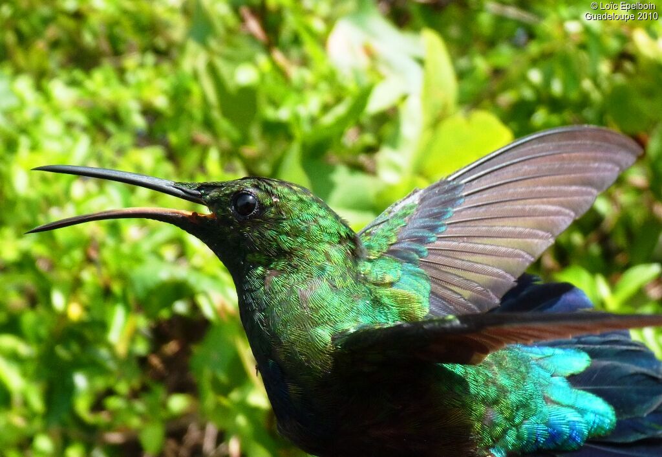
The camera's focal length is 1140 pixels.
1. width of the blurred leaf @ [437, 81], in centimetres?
1.3 centimetres
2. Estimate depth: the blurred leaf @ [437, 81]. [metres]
0.441 metres
